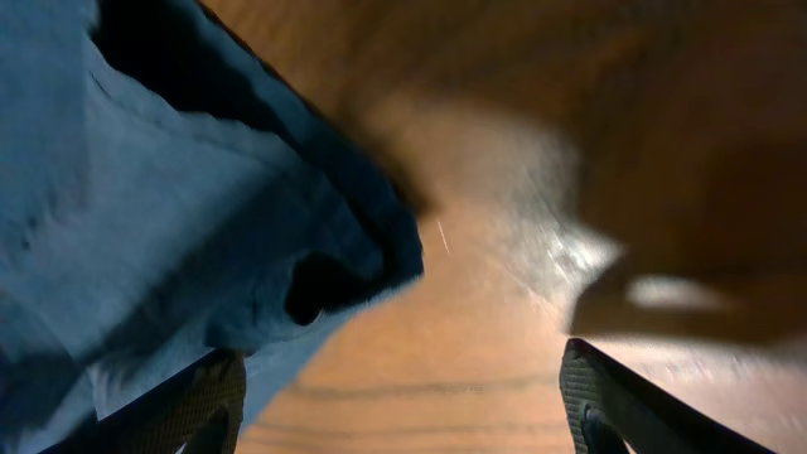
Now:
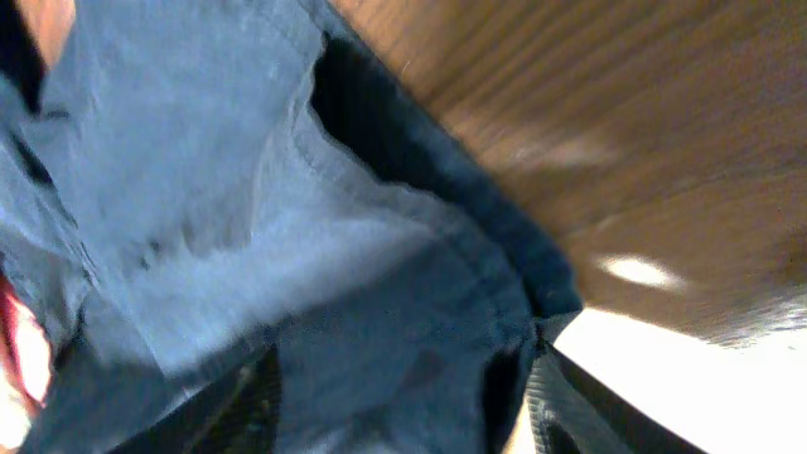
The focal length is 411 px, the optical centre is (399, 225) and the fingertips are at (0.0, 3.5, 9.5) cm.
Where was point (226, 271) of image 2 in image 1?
[94, 236]
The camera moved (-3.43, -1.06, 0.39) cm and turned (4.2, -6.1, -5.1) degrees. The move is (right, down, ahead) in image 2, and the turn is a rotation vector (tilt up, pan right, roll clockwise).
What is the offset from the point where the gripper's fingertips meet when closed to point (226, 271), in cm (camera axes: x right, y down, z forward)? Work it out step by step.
Match in image 1: (94, 236)
Lens distortion: small
Without the rotation = (94, 236) rotated by (-4.2, 6.1, 5.1) degrees = (155, 241)
Shift in x = 155 − 226 = -71 px
Pixels from centre = 155 − 399 = -244 px
Depth = (focal length × move right − pixels from centre × move ahead) ÷ shift = (411 × (-3.43) − (-244) × 0.39) ÷ (-71) = (-1409.73 − (-95.16)) ÷ (-71) = -1314.57 ÷ (-71) = 18.5 cm
Right of the camera = (x − centre x) × depth ÷ focal length = (226 − 399) × 18.5 ÷ 411 = -7.8 cm
Down from the camera = (y − centre y) × depth ÷ focal length = (271 − 225) × 18.5 ÷ 411 = 2.1 cm
From the fingertips = (right, down, depth) − fingertips = (-7.8, 2.1, 18.5) − (0.0, 3.5, 9.5) = (-7.8, -1.4, 9.0) cm
Between the fingers? no
